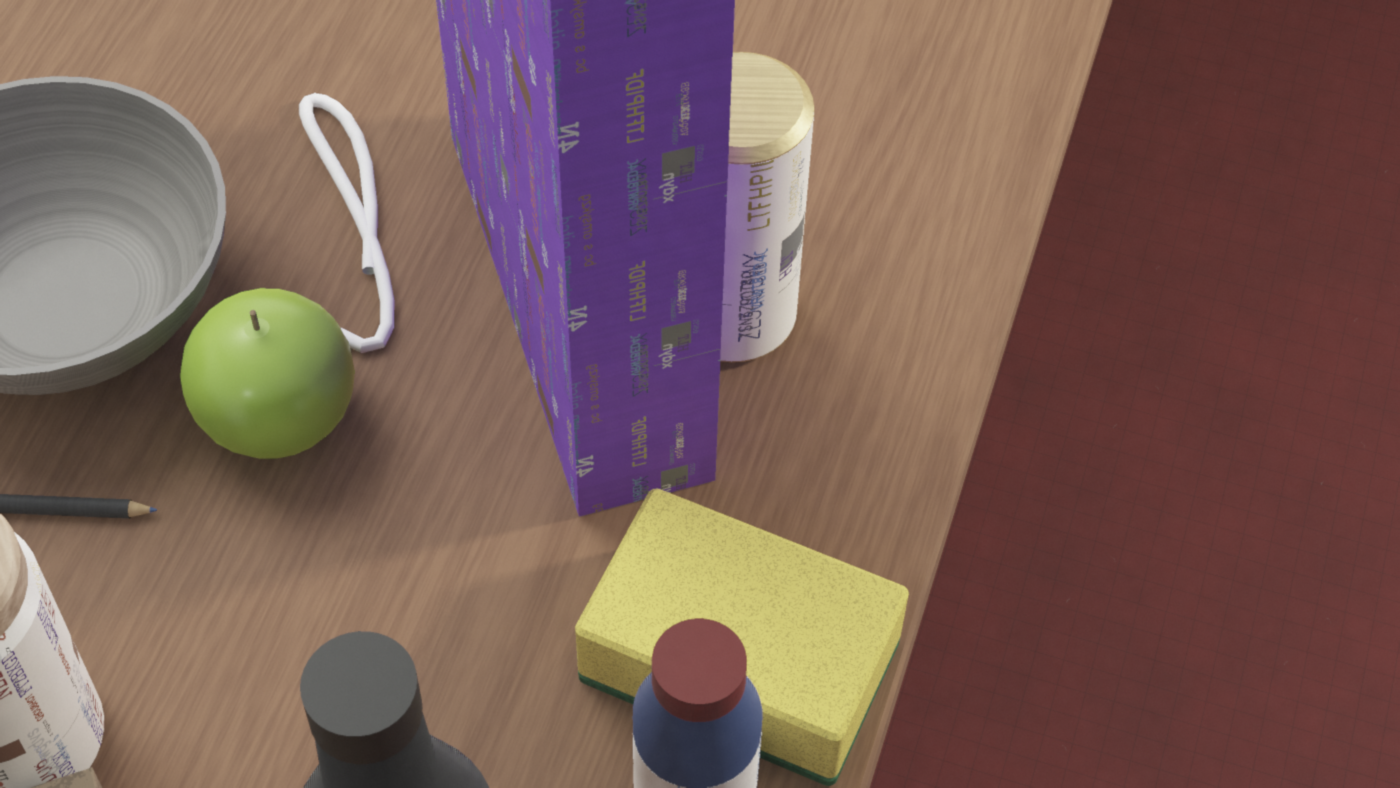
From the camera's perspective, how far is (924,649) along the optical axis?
1628 mm

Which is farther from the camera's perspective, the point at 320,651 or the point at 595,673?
the point at 595,673

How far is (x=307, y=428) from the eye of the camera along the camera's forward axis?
2.827 feet

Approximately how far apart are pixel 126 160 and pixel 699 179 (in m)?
0.320

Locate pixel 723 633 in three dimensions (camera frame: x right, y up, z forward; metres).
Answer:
(0.007, -0.075, 0.716)

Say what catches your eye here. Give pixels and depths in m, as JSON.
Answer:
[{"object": "sponge", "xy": [777, 609], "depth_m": 0.814}]

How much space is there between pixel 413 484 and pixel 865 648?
197 mm

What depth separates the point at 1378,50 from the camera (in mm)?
1954

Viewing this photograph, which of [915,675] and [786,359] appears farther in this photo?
[915,675]

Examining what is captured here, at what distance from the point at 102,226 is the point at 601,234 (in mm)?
303

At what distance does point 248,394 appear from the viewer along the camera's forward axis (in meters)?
0.848

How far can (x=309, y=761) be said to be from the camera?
82.3 cm

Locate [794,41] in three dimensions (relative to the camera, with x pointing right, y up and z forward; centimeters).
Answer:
(4.2, 15.8, 102.0)

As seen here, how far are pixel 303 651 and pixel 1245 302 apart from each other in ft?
3.710

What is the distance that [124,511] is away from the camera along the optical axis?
2.861 feet

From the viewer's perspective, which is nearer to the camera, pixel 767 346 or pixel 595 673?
pixel 595 673

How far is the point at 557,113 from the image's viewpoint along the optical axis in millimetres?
683

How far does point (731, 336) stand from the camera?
90.2 cm
